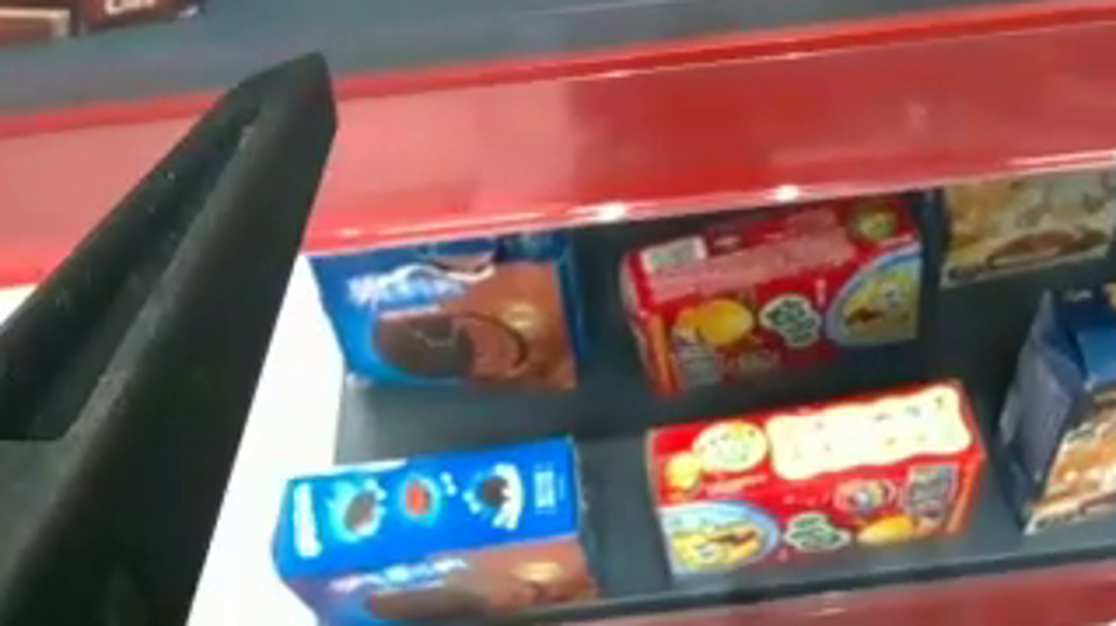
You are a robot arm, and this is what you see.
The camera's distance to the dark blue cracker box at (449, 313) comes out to 58 cm.
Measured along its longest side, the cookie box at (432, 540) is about 13 cm.
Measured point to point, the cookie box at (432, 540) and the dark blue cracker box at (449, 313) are 13 cm apart.
